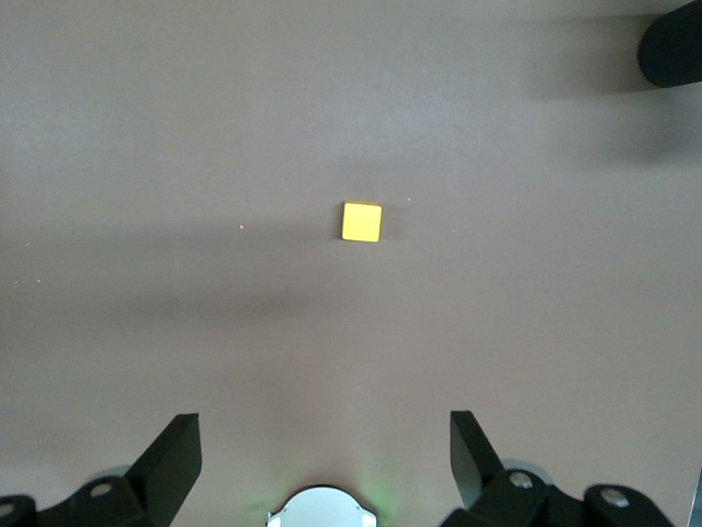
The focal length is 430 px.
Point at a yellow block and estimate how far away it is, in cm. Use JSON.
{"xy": [360, 221], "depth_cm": 58.1}
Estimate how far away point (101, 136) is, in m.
0.58
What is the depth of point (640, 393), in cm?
71.0
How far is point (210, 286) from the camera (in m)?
0.64
